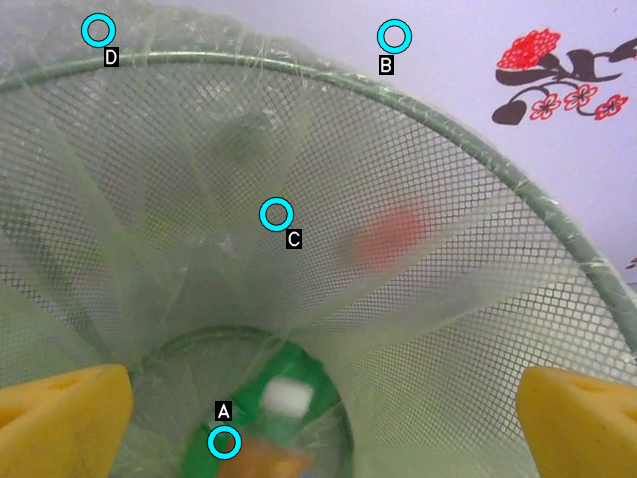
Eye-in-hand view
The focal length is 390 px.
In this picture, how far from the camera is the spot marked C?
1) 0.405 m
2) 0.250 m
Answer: 2
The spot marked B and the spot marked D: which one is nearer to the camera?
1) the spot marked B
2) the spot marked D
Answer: 2
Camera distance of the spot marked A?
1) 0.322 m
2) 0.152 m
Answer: 1
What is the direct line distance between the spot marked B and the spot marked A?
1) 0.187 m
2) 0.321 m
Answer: 2
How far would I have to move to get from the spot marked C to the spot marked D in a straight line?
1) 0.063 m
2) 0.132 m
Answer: 2
